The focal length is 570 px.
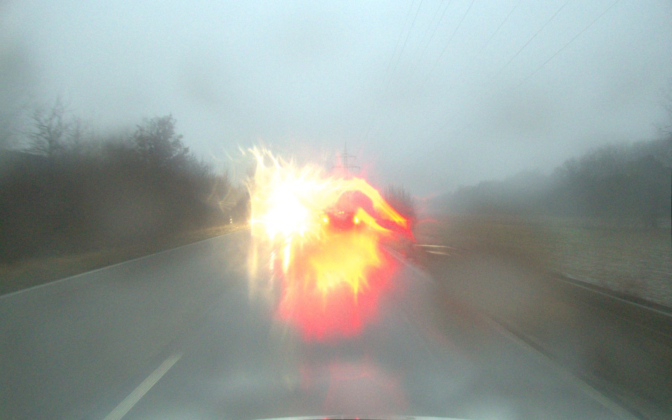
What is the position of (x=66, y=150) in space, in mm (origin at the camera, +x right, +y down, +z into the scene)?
(-12783, -2488, 26283)

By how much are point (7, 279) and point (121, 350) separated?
8.01 m

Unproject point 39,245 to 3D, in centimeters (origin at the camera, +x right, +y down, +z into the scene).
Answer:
(-986, 122, 1848)

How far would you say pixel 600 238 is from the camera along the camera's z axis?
21.2ft

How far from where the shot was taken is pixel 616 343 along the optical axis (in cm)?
639

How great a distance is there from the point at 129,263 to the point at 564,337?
484 inches

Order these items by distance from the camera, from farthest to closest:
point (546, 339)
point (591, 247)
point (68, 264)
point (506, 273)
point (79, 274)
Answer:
point (68, 264), point (79, 274), point (506, 273), point (546, 339), point (591, 247)

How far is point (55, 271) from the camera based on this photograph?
1310 centimetres

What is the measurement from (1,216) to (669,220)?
19036mm

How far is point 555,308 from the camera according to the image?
25.5ft

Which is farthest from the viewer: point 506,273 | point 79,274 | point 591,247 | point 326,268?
point 326,268

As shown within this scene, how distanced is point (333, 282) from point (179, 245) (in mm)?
6405

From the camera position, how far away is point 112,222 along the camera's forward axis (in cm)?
2581

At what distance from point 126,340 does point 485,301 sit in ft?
18.7

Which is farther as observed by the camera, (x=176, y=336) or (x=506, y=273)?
(x=506, y=273)

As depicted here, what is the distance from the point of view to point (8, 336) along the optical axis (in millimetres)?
6653

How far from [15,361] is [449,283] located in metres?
8.25

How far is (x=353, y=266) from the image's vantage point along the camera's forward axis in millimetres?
19951

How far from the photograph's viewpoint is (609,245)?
21.5ft

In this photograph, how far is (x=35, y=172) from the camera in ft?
77.8

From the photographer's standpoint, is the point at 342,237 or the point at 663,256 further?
the point at 342,237

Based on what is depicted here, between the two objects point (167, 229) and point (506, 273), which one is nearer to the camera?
point (506, 273)

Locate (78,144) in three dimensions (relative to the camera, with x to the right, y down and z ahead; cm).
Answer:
(-1176, -265, 2525)
